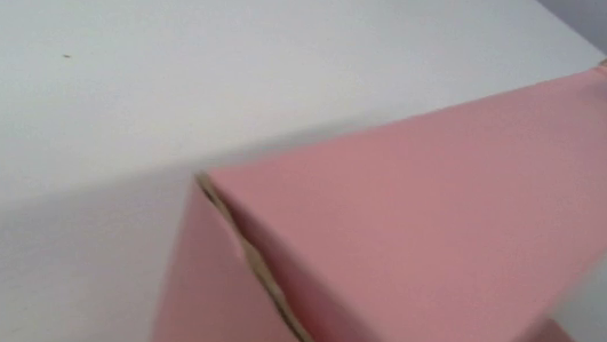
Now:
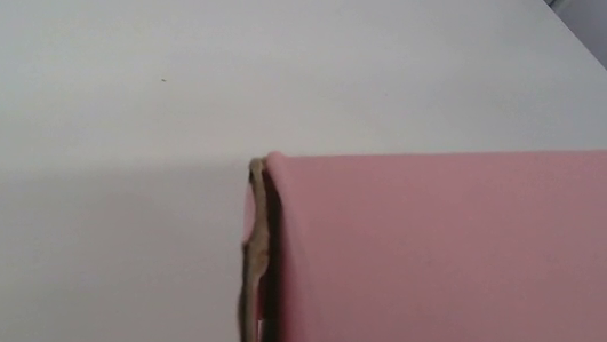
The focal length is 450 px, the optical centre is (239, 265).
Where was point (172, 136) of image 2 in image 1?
[100, 123]
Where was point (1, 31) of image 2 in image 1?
out of view
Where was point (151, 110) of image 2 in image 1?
[65, 94]
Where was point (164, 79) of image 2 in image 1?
[72, 54]
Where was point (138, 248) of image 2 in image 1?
[92, 277]
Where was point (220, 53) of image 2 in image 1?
[134, 15]
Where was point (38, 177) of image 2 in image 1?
out of view
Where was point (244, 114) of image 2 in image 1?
[182, 83]
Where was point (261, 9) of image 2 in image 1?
out of view
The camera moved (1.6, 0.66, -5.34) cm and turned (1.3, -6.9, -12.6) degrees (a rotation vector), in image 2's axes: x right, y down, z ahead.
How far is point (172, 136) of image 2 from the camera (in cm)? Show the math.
In image 1: (100, 123)
Lens distortion: small
With the camera's turn undone = (100, 123) rotated by (-1.3, 6.9, 12.6) degrees = (190, 117)
Disparity in y = 117 − 136 = -19 px
Pixels from centre = 117 − 265 = -148 px
Depth = (focal length × move down − pixels from centre × move ahead) / disparity = (450 × 0.66 − (-148) × (-5.34)) / (-19) = (297 − 790.32) / (-19) = -493.32 / (-19) = 26.0 cm
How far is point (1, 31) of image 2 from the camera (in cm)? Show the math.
In image 1: out of view, so can't triangulate
Depth by eye ≈ 25.0 cm
